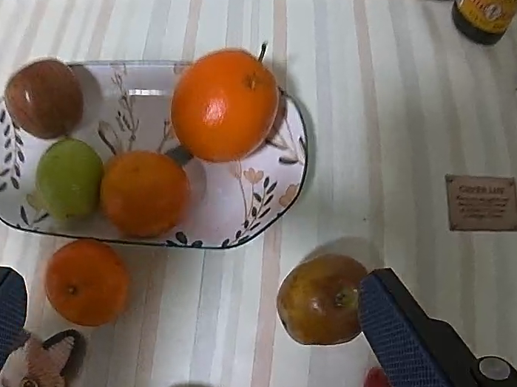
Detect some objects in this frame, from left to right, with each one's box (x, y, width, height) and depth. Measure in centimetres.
- large orange fruit: [44, 239, 85, 87], 28.9 cm
- large orange fruit: [100, 151, 90, 86], 30.3 cm
- large orange fruit: [171, 49, 109, 113], 30.7 cm
- brown pear: [277, 254, 91, 91], 26.1 cm

